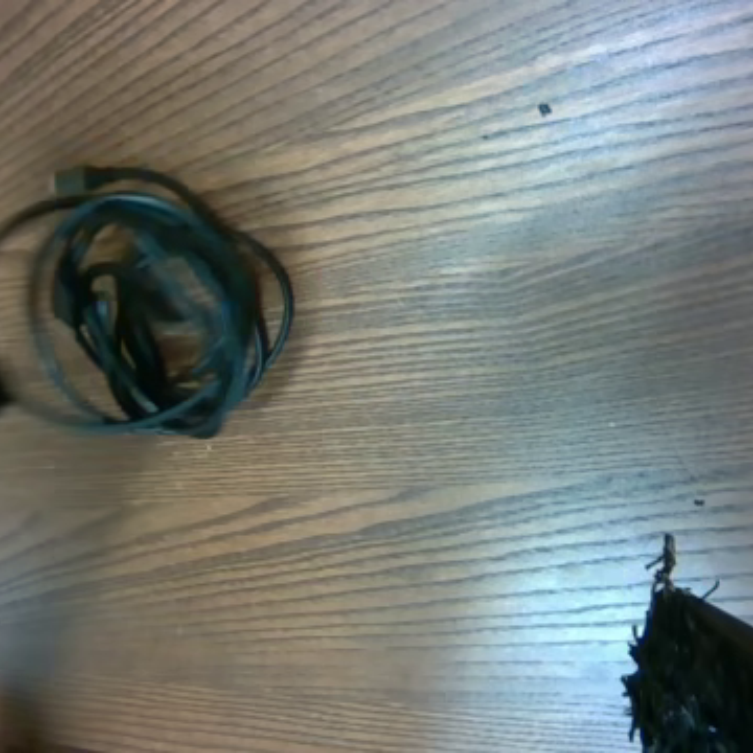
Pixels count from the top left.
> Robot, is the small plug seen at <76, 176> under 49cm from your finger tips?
yep
